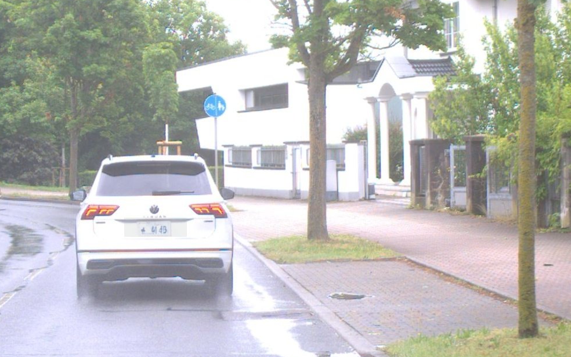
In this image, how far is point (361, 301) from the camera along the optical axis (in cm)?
2277

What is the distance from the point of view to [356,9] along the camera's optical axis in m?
30.2

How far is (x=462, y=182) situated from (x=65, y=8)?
25.0m

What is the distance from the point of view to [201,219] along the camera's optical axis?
21.8 m

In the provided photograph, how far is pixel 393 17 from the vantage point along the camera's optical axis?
30.1 m

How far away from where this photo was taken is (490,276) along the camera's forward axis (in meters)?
25.5

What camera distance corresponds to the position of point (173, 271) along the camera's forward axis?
21.6 meters

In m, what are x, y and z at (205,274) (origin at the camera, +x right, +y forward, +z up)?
(-0.87, 21.71, -1.04)

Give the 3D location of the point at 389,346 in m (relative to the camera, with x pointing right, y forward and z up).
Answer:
(0.90, 17.43, -1.45)

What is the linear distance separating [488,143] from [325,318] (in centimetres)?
2057

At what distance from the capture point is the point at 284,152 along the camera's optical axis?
2973 inches

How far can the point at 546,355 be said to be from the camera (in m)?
14.4

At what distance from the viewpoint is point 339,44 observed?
107 ft

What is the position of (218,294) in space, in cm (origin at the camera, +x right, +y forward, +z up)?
(-73, 2152, -124)
